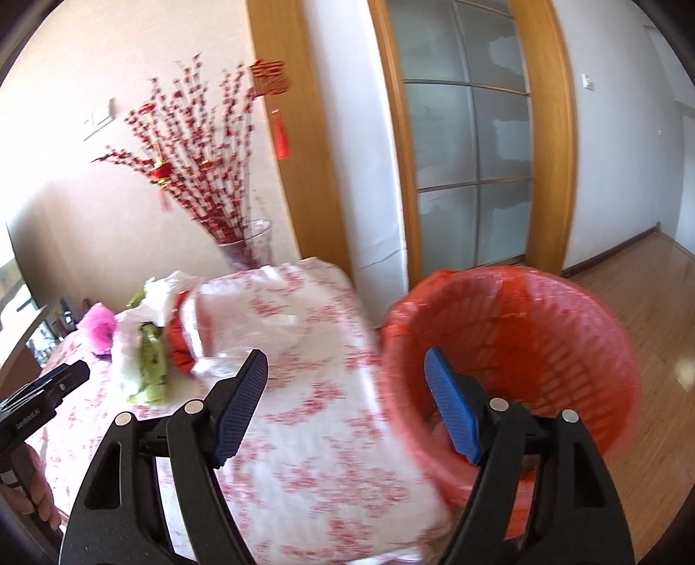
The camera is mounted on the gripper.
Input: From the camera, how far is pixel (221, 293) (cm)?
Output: 38.8
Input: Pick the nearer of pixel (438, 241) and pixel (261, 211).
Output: pixel (261, 211)
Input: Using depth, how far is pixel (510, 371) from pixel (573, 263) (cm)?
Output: 147.5
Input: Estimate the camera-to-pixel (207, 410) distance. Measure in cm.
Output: 6.9
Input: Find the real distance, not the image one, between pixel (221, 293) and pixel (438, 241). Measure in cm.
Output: 116.4
